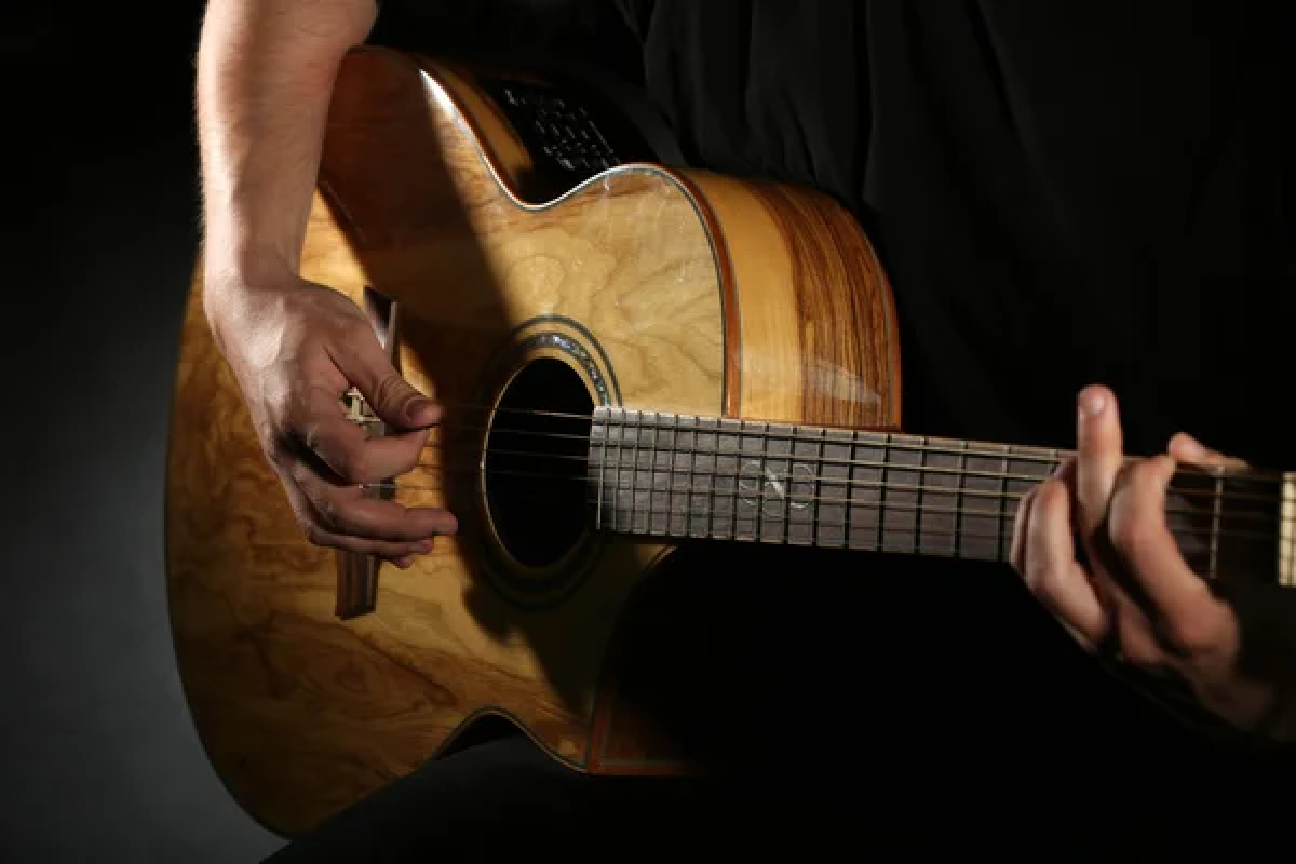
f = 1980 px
real distance the guitar sound hole at (538,463) to the guitar bridge at (361,415): 4 inches
estimated 3D distance, the guitar body at (497,361) to the spot at pixel (1130,268): 12 inches
viewer distance to the guitar sound hole: 39 inches
